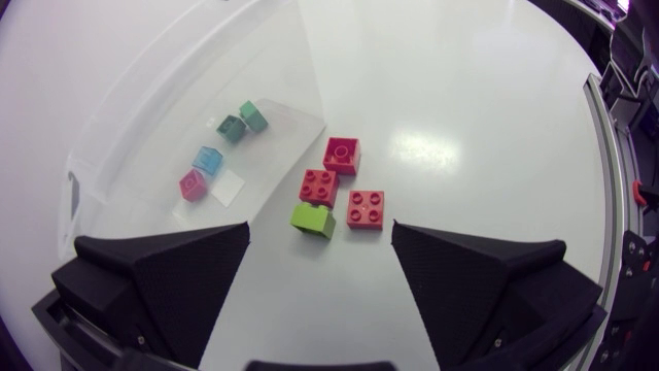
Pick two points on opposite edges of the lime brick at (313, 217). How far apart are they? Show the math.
True span ≈ 2.4 cm
Opposite edges: (309, 232), (317, 206)
Apparent span = √((317 − 309)² + (232 − 206)²) = 27 px
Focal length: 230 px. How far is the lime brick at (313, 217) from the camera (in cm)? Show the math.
Depth = focal length × true span / apparent span = 230 × 2.4 / 27 = 20.4 cm
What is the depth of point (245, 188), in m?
0.217
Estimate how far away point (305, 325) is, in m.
0.181
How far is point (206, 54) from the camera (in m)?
0.108
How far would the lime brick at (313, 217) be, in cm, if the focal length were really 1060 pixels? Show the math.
Depth = focal length × true span / apparent span = 1060 × 2.4 / 27 = 94.2 cm
